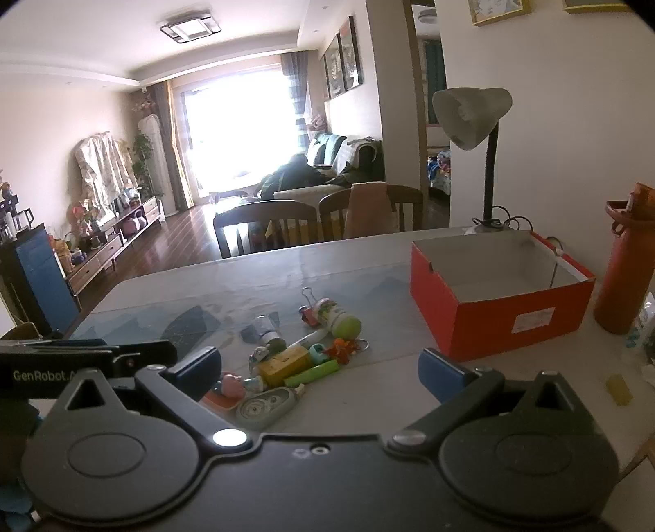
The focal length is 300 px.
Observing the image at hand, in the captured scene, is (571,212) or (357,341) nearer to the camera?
(357,341)

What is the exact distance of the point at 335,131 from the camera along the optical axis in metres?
3.711

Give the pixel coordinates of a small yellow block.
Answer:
(619, 388)

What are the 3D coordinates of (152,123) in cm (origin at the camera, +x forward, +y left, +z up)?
(349.4, 243.9, 230.7)

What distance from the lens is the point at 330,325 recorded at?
1.480 ft

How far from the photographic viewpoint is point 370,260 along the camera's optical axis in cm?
67.8

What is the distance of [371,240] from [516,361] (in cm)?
49.0

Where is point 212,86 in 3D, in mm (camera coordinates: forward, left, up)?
(3694, 1635, 2958)

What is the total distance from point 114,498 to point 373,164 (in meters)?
2.222

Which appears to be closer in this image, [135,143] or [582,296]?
[582,296]

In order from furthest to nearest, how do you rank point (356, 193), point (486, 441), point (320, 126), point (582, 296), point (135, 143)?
point (320, 126) > point (135, 143) > point (356, 193) > point (582, 296) > point (486, 441)

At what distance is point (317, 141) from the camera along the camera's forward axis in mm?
3816

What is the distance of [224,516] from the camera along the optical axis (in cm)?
3.6

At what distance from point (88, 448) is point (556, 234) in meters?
0.944

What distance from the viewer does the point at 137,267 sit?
290.7 cm

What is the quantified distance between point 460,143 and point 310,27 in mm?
3248

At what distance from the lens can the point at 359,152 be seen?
78.11 inches

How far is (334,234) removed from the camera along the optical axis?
123.2cm
